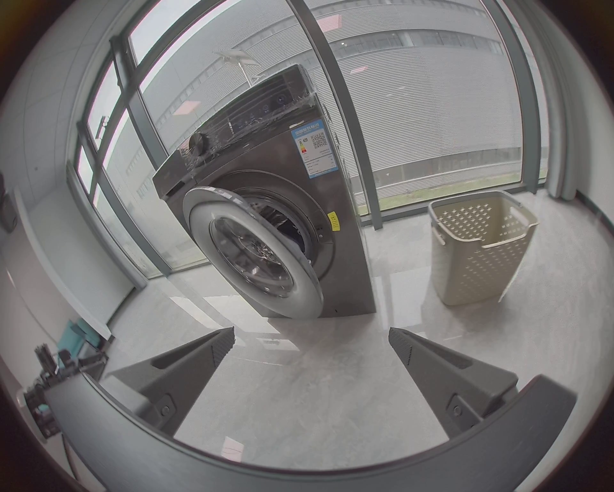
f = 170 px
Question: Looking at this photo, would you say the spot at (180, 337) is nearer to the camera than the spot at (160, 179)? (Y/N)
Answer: N

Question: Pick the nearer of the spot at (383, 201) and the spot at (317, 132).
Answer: Closer: the spot at (317, 132)

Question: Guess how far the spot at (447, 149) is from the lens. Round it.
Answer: Looks like 0.78 meters.

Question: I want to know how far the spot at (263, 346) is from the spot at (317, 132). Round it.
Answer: Around 0.87 meters.

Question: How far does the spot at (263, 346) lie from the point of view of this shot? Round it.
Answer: 0.72 meters from the camera.

